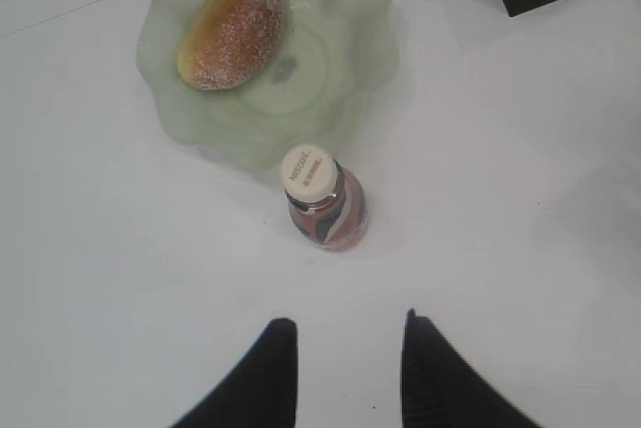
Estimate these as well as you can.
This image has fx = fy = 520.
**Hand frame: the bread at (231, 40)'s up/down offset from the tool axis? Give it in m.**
up by 0.053 meters

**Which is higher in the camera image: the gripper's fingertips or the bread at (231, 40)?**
the bread at (231, 40)

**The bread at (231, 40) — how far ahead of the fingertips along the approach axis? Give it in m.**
0.350 meters

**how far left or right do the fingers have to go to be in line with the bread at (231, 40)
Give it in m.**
left by 0.093 meters

